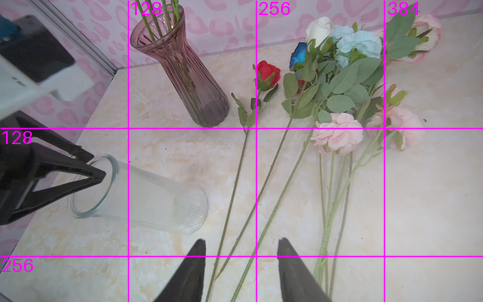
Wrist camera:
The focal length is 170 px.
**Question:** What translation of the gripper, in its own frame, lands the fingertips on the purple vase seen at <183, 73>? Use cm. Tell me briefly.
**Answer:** Looks like 9.8 cm left, 6.9 cm up and 27.1 cm forward.

